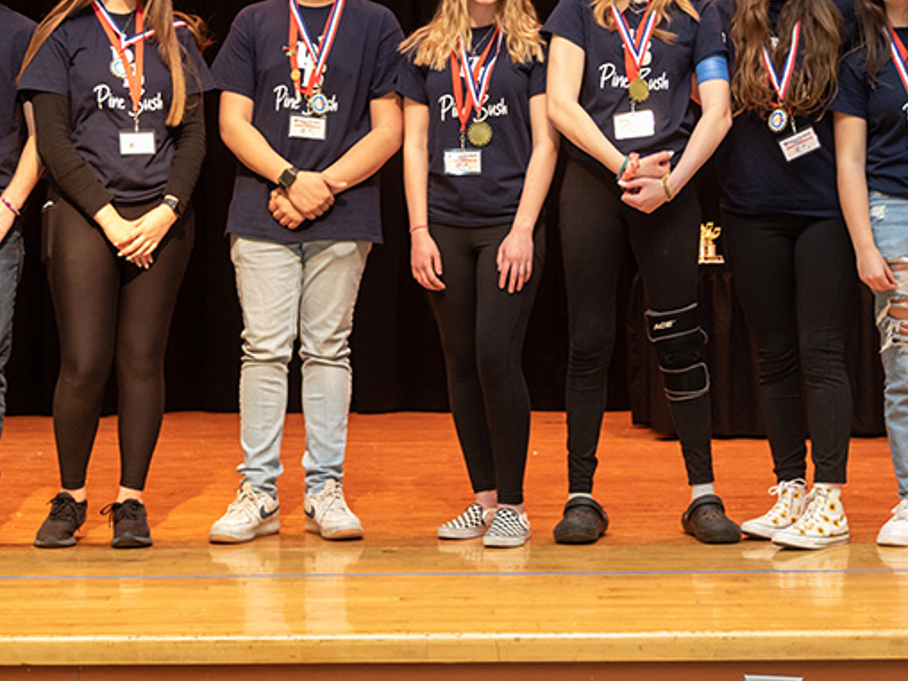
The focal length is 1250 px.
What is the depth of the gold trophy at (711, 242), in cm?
534.4
